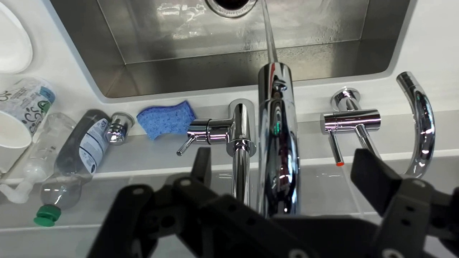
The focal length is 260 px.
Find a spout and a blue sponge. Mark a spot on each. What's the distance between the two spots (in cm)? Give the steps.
Spout: pixel (420, 104), depth ≈ 29.5 cm
Blue sponge: pixel (161, 120), depth ≈ 53.4 cm
Offset in the image plane ≈ 35.2 cm
Depth offset = 53.4 − 29.5 = 23.9 cm
Straight-line distance = √(offset in the image plane² + depth offset²) = √(35.2² + 23.9²) = 42.5 cm
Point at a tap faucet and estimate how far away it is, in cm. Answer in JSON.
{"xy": [230, 131], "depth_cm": 47.2}
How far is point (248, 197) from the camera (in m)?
0.39
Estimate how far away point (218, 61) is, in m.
0.63
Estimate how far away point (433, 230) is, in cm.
11.2
